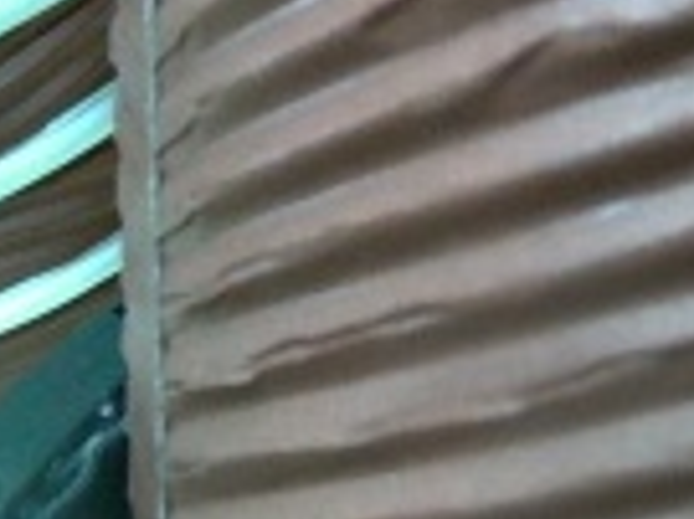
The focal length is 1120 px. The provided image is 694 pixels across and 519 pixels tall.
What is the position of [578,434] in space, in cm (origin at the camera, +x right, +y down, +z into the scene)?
(1.1, 0.8, 5.1)

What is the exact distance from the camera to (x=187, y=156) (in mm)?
64

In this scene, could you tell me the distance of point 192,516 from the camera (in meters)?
0.07

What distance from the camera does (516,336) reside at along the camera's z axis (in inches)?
2.03

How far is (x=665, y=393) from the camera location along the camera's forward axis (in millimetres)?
49

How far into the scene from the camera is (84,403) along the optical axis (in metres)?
0.08

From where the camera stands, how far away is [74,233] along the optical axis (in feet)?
0.41

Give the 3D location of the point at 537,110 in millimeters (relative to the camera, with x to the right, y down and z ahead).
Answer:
(9, -7, 50)

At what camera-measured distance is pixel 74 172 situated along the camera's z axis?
0.12 m

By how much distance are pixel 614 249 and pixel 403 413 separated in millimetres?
13

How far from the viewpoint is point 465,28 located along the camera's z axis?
5.1 cm

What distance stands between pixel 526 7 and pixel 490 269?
0.01 m

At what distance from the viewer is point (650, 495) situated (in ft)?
0.16

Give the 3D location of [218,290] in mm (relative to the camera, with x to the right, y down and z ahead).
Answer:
(-6, 2, 62)

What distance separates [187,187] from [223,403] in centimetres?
1.2
